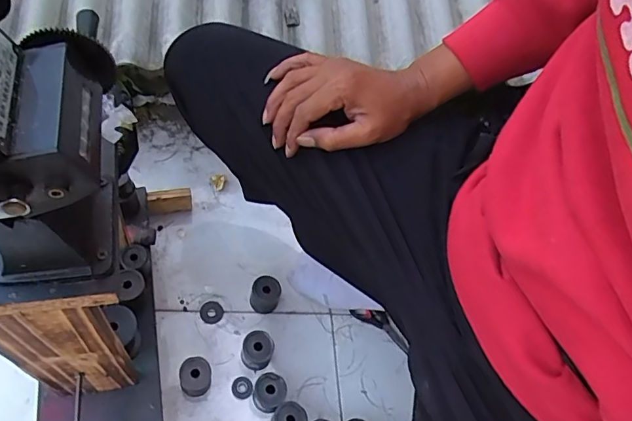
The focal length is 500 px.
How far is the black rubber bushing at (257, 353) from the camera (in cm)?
70.7
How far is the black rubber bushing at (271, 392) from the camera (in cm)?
67.6
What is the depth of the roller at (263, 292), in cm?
74.9
